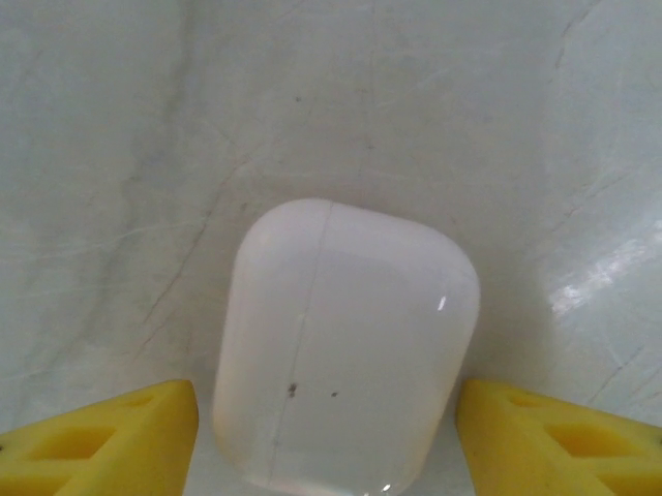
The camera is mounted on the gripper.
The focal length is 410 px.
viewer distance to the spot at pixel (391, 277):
0.067 meters
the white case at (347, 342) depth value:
0.068 meters
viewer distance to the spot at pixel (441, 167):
0.078 meters
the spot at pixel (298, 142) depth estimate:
0.079 meters
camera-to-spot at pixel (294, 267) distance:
0.066 meters
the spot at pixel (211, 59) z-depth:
0.076 meters
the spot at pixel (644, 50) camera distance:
0.069 meters
